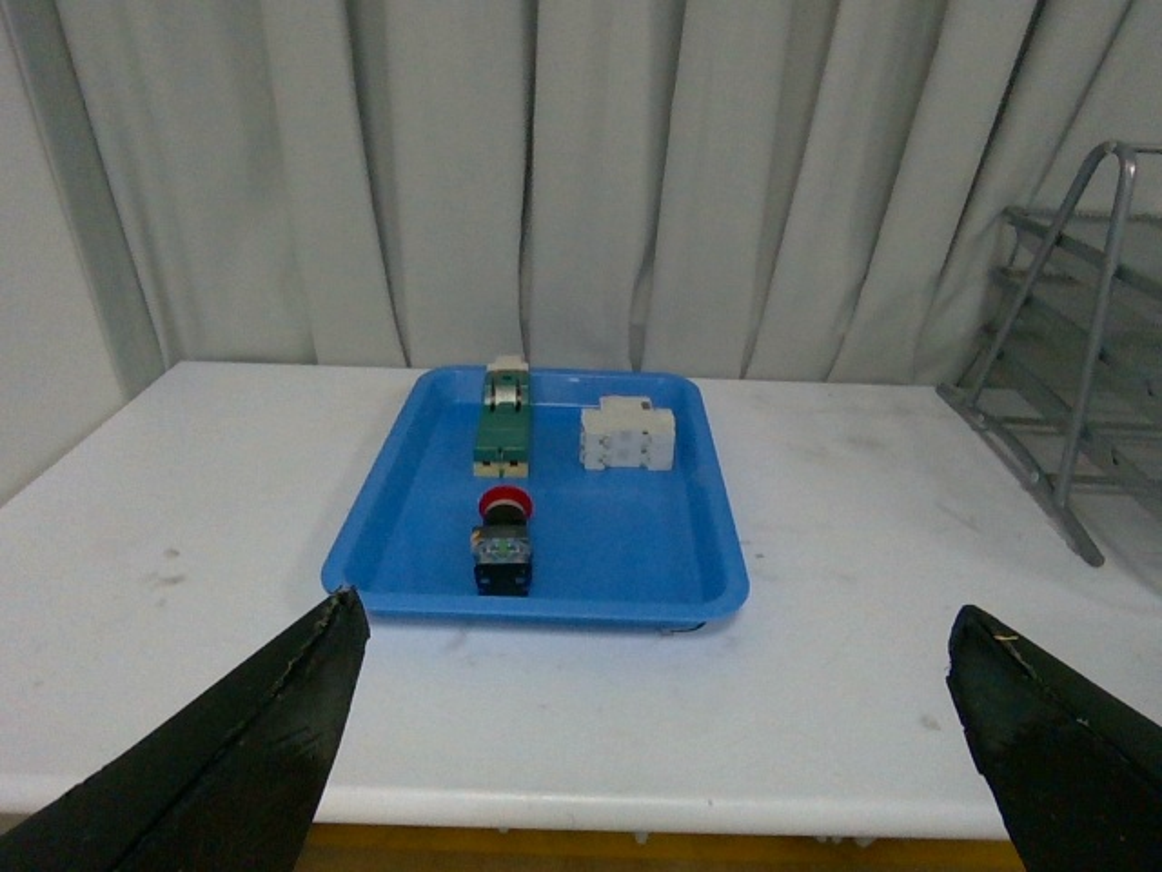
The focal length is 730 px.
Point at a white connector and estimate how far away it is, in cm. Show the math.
Location: (627, 431)
Opposite edges: (581, 433), (674, 433)
Size in the image = 674 - 581 = 93 px
True size ≈ 7.5 cm
Distance from the camera = focal length × true size / size in the image = 730 × 7.5 / 93 = 58.9 cm
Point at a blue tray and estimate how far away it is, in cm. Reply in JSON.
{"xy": [636, 545], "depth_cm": 52.9}
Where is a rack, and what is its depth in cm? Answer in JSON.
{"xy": [1099, 362], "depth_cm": 53.6}
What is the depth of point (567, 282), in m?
0.71
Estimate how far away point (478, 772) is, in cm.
36.9
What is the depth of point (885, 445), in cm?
66.3
